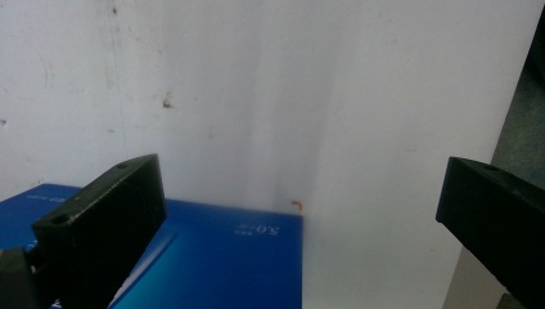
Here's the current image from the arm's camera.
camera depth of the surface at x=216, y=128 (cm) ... 23
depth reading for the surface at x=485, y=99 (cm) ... 20
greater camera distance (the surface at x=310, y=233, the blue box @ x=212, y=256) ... surface at x=310, y=233
